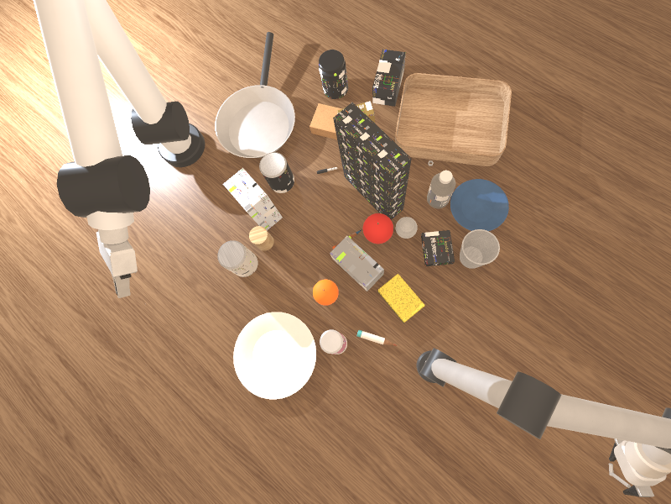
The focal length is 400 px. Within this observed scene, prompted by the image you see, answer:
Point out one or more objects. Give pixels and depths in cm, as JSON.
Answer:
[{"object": "can", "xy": [277, 172], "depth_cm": 104.8}, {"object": "box", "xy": [357, 263], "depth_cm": 101.0}, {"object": "ball", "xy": [406, 228], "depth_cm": 103.0}]

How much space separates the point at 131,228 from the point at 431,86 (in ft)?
3.195

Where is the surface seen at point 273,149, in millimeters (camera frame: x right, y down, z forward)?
(-185, -301, 1187)

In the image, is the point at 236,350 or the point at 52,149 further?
the point at 52,149

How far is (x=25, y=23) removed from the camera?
1428mm

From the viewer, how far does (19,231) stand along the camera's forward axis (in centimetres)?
121.2

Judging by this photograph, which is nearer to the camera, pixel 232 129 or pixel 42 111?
pixel 232 129

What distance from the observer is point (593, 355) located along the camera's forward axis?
958 millimetres

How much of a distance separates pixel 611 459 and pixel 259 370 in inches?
30.89

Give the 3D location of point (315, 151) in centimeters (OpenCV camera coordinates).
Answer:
(-5.8, -29.4, 117.5)

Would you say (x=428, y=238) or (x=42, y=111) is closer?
(x=428, y=238)

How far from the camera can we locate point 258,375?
3.357ft

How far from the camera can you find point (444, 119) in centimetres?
115.4

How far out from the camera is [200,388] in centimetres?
103.6

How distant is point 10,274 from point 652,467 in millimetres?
1594

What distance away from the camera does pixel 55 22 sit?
69.4 centimetres

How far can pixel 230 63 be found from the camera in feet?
4.227

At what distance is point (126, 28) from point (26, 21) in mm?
395
